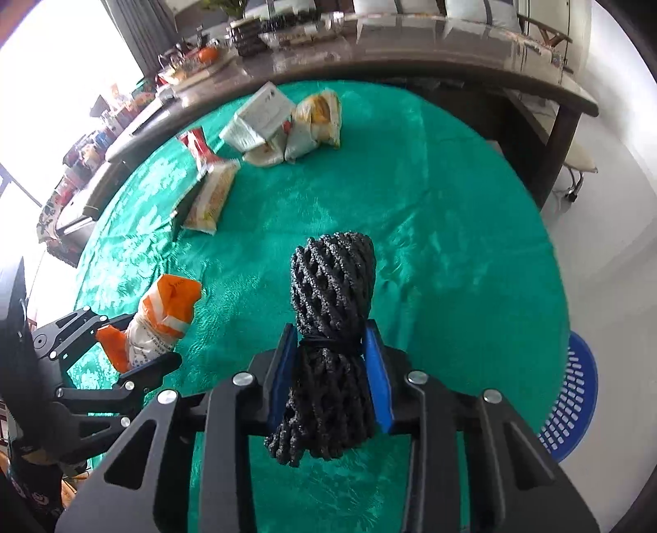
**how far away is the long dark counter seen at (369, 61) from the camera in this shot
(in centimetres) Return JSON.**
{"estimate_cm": 30.9}

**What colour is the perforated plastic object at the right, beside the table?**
Blue

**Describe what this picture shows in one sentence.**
A black gripper with blue pads holds a bundle of dark braided rope over a round table covered in shiny green cloth, with several packets on it and a cluttered counter behind.

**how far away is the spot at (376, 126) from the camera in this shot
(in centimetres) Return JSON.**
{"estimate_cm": 25.5}

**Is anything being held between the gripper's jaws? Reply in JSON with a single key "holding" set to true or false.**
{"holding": true}

